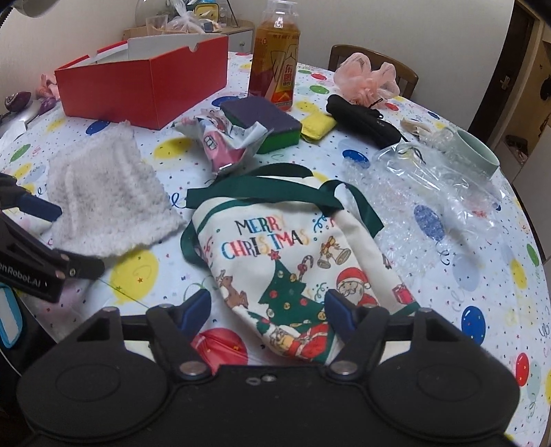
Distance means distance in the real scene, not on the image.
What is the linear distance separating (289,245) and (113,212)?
163 mm

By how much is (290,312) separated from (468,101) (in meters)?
1.46

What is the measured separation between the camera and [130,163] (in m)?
0.25

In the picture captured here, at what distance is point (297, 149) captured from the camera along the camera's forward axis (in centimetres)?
30.6

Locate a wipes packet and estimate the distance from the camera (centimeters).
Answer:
[220,144], 21.4 centimeters

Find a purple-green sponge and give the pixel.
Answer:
(262,117)

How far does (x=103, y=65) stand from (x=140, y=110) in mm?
97

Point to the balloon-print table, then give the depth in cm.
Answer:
(481, 292), 20.1 cm

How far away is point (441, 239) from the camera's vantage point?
23.9 cm

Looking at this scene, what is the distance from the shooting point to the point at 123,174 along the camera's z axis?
0.755 ft

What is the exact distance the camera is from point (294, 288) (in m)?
0.17

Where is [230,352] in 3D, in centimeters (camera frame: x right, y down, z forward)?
(-2.6, 7.7, 15.3)

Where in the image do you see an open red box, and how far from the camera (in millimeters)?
(145, 86), 258 millimeters

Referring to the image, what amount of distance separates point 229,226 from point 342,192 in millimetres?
111

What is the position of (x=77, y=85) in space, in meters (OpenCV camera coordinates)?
(-0.317, -0.245, 0.278)

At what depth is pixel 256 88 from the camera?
0.34m

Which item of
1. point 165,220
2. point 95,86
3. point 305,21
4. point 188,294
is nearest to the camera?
point 188,294

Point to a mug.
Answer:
(478,151)

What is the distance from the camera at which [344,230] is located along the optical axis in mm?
202

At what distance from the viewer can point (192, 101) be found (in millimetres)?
354

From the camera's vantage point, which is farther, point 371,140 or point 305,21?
point 305,21

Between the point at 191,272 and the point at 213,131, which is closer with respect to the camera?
the point at 191,272

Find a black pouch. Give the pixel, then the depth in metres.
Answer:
[361, 120], 0.326 metres
